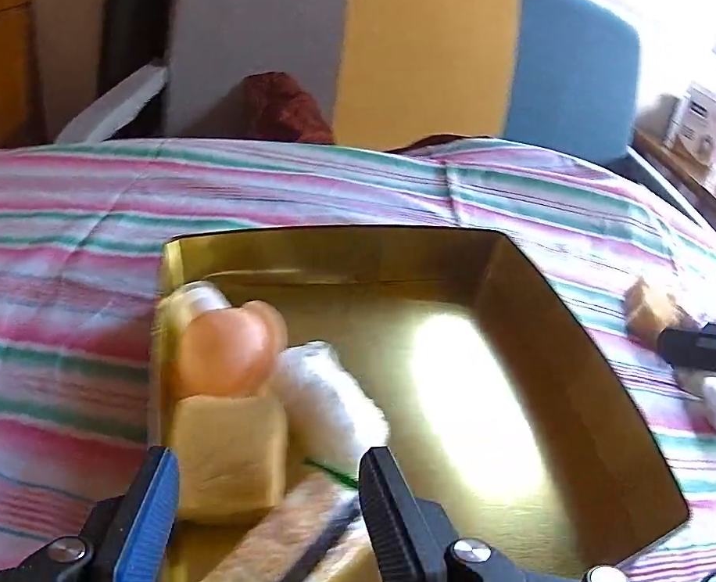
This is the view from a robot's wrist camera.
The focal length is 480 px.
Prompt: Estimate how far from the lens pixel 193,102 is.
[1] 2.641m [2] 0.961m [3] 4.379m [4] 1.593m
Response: 2

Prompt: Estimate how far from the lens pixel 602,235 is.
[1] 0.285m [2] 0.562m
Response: 2

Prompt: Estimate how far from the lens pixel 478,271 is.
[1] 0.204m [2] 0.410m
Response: 2

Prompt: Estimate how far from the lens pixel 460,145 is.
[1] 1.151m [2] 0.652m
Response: 2

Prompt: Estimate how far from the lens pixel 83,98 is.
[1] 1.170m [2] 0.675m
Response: 1

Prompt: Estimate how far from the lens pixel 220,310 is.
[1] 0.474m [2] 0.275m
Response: 2

